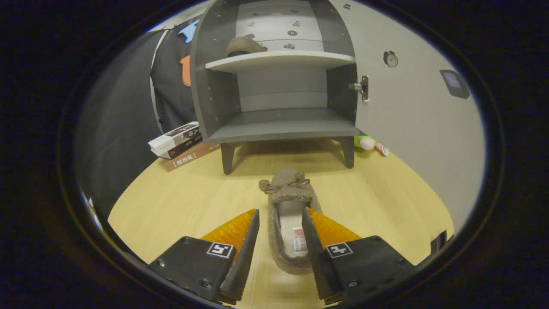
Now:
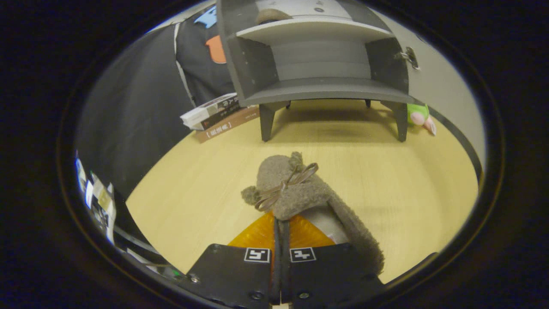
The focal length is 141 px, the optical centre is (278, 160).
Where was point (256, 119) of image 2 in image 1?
[219, 151]
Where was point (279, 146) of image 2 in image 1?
[239, 178]
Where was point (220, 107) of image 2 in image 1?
[185, 137]
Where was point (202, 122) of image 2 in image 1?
[169, 152]
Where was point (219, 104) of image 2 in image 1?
[185, 135]
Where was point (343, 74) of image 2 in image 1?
[301, 104]
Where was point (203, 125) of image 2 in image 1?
[169, 154]
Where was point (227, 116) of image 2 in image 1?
[192, 146]
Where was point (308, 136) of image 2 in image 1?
[264, 169]
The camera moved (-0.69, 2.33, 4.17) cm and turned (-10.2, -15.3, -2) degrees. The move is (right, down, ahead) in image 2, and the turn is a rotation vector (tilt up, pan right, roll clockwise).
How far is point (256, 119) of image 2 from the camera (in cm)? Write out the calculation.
Match in image 1: (219, 151)
Lens distortion: too large to triangulate
Estimated depth ≈ 43.2 cm
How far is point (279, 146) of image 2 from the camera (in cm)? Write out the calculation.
Match in image 1: (239, 178)
Lens distortion: small
Corrected for the turn = (239, 178) rotated by (10.2, 15.3, 2) degrees = (278, 152)
Shift in y = 152 − 146 = 6 px, too small to triangulate
Estimated depth ≈ 29.3 cm
